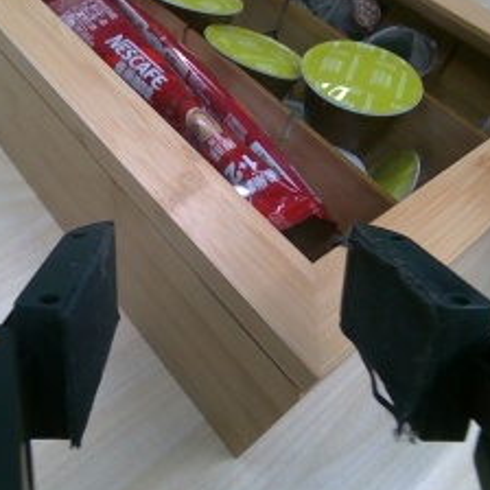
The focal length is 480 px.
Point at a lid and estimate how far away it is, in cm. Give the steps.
Location: (364, 79)
Edge pixels: (302, 62), (421, 92)
Size in the image = √((421 - 302)² + (92 - 62)²) = 123 px
Physical size ≈ 5.2 cm
Distance = focal length · physical size / size in the image = 480 · 5.2 / 123 = 20.3 cm
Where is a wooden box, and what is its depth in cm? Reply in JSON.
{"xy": [228, 285], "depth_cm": 12.8}
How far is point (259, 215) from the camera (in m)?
0.14
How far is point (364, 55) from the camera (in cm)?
21.5
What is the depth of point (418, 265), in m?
0.08
